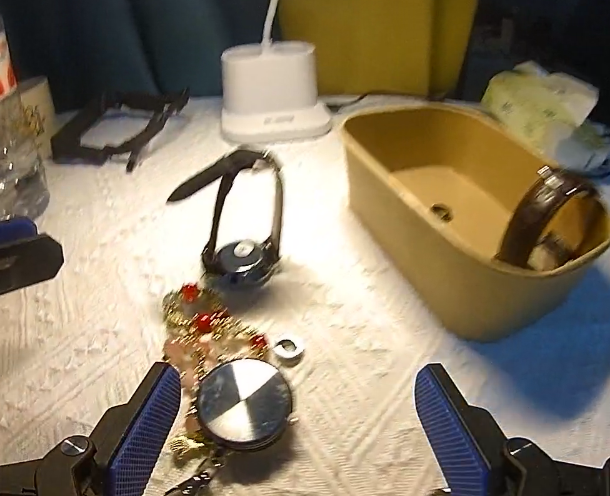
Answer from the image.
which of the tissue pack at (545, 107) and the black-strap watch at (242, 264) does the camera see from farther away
tissue pack
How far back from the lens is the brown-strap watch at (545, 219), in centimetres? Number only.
15.7
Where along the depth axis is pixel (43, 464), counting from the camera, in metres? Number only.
0.059
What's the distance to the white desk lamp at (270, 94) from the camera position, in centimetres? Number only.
34.9
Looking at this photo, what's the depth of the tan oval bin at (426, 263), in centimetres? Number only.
17.4
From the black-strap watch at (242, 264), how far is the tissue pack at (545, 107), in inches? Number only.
11.5
